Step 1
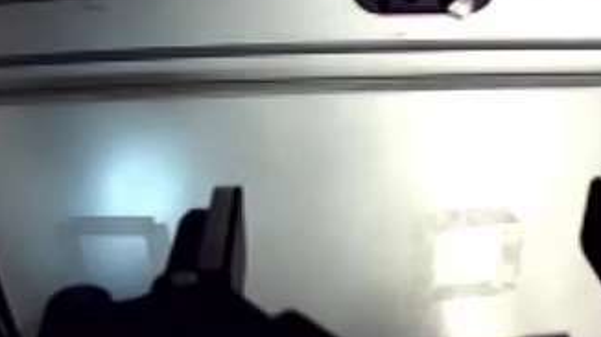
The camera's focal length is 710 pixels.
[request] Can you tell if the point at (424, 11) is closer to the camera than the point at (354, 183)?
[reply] Yep.
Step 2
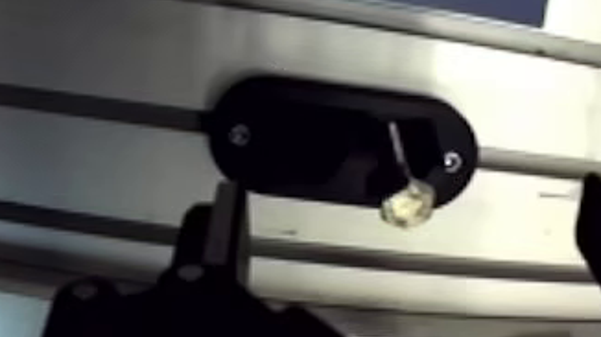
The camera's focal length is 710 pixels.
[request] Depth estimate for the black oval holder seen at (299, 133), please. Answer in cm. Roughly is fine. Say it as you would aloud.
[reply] Twenty-six centimetres.
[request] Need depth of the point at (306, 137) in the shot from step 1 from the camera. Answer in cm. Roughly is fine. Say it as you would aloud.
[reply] Fifty-three centimetres.
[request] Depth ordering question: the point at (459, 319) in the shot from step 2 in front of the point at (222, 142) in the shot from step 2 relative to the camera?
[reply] Nope.
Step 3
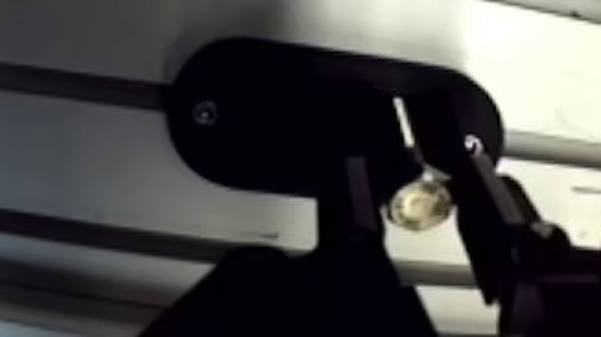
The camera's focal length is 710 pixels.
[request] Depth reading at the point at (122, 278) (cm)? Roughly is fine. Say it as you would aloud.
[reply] Twenty-three centimetres.
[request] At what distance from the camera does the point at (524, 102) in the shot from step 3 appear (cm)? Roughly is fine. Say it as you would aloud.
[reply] Twenty-two centimetres.
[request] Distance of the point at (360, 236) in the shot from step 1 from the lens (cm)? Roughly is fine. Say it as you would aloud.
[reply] Fifty-eight centimetres.
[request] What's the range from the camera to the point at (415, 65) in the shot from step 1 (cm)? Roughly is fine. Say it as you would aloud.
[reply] Fifty-one centimetres.
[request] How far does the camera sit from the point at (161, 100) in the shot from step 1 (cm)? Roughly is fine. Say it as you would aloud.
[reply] Fifty-one centimetres.
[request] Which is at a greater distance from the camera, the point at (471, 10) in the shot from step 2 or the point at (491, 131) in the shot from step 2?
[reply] The point at (491, 131) in the shot from step 2.
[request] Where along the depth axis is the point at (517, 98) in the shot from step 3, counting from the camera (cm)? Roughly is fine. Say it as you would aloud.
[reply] Twenty-two centimetres.
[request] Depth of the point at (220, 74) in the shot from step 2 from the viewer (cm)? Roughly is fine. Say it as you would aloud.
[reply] Twenty-six centimetres.
